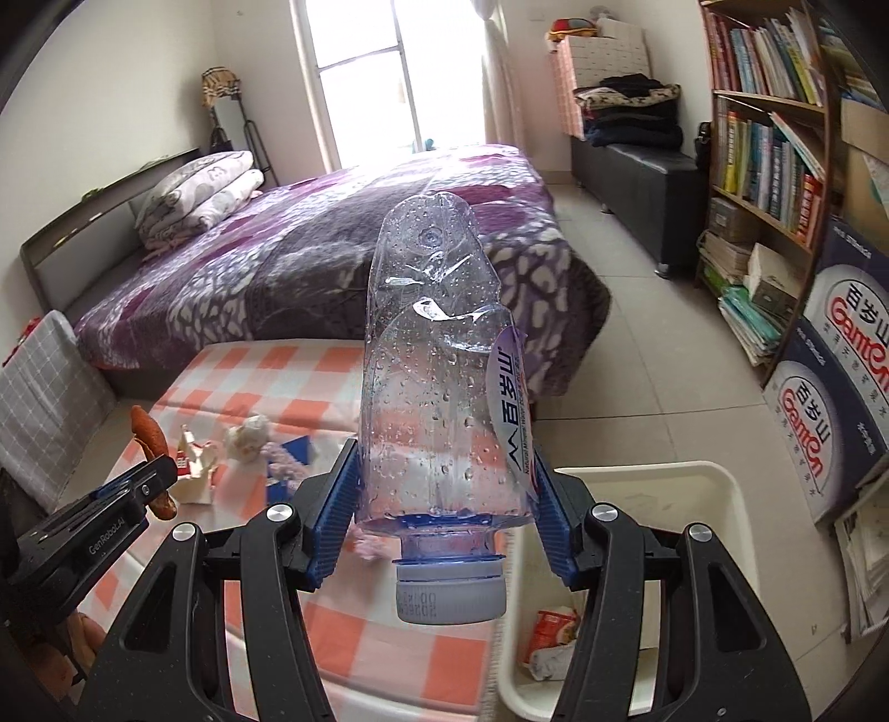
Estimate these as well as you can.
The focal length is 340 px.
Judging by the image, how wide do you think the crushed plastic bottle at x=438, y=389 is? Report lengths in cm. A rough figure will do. Approximately 5 cm.
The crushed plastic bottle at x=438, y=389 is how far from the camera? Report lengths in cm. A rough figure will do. Approximately 10 cm.
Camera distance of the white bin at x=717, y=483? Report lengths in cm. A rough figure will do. Approximately 24 cm.
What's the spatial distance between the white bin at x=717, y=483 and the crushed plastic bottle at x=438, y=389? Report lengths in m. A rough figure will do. Approximately 0.32 m.
